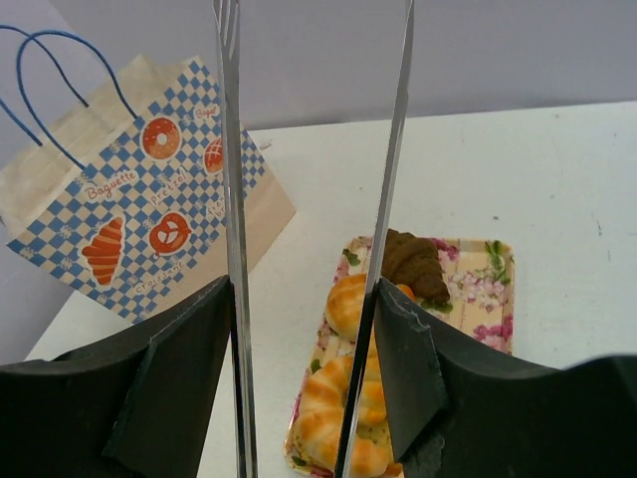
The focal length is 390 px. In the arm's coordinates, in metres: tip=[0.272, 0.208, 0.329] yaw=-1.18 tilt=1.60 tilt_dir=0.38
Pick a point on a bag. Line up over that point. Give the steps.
Bag: at (124, 221)
Going straight down, the gripper lands at: (430, 461)
Offset right in the picture ≈ -0.249 m
Offset up in the picture ≈ 0.201 m
Picture right, in the arm's axes = (cos(yaw), sin(yaw)) = (cos(-1.18), sin(-1.18)) = (0.381, -0.925)
Picture up, in the arm's axes = (-sin(yaw), cos(yaw)) = (0.925, 0.381)
Move = offset right × picture right + offset up × picture up = -0.249 × (0.381, -0.925) + 0.201 × (0.925, 0.381) = (0.091, 0.307) m
Goal = tip + move = (0.272, 0.208) + (0.091, 0.307) = (0.363, 0.515) m
Distance to move = √(0.091² + 0.307²) = 0.320 m
Lined up before moving (within 0.02 m)? 0.320 ≥ 0.02, so no
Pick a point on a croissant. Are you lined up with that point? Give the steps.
Croissant: at (103, 254)
Going straight down, the gripper lands at: (430, 461)
Offset right in the picture ≈ -0.271 m
Offset up in the picture ≈ 0.168 m
Picture right, in the arm's axes = (cos(yaw), sin(yaw)) = (cos(-1.18), sin(-1.18)) = (0.381, -0.925)
Picture up, in the arm's axes = (-sin(yaw), cos(yaw)) = (0.925, 0.381)
Move = offset right × picture right + offset up × picture up = -0.271 × (0.381, -0.925) + 0.168 × (0.925, 0.381) = (0.052, 0.315) m
Goal = tip + move = (0.272, 0.208) + (0.052, 0.315) = (0.324, 0.523) m
Distance to move = √(0.052² + 0.315²) = 0.319 m
Lined up (within 0.02 m)? 0.319 ≥ 0.02, so no
